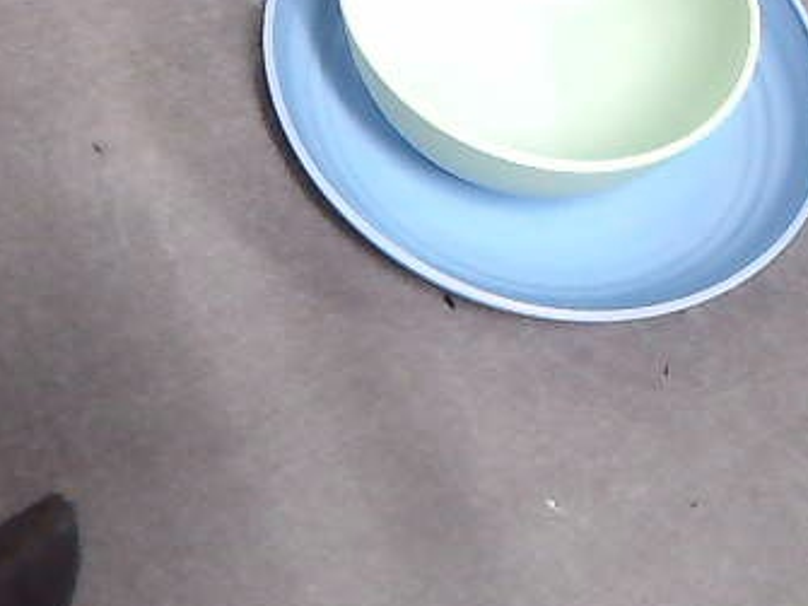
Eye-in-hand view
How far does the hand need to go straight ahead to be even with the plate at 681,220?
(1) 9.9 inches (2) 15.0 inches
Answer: 1
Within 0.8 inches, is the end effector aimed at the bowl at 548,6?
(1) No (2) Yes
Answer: 1
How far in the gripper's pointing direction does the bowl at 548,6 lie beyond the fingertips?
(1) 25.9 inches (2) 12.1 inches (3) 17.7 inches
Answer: 2
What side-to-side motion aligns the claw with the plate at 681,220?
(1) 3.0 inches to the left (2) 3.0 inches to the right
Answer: 2
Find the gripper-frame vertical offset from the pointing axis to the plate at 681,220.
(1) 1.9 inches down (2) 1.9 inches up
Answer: 1
